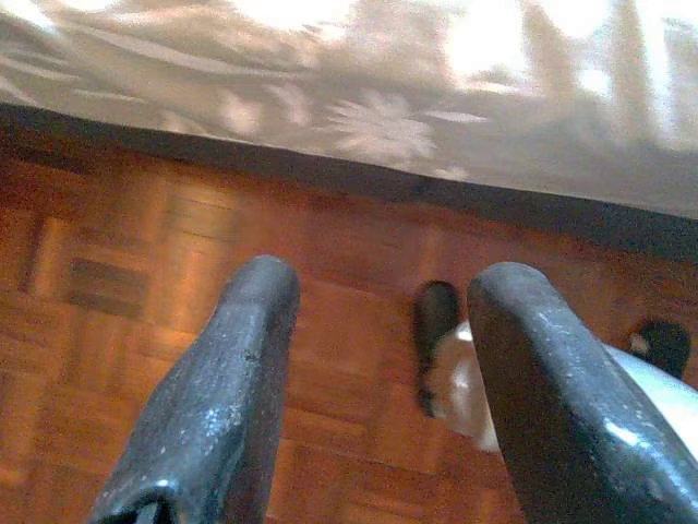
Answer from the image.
Camera-to-pixel 645,73 range in inches?
Maybe 10.8 in.
Pixel 281,34 nearer to the lens than pixel 347,388?
yes
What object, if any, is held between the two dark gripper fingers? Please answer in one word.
Nothing
Distance of pixel 96,301 from the lens in inches?
It's roughly 28.0 in from the lens.
Depth reading at the parquet floor at 141,328 in inches?
About 28.0 in.
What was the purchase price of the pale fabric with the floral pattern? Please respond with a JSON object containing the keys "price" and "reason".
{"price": null, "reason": "The price of the fabric cannot be determined from the photo."}
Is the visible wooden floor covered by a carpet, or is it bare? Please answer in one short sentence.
The visible wooden floor is bare.
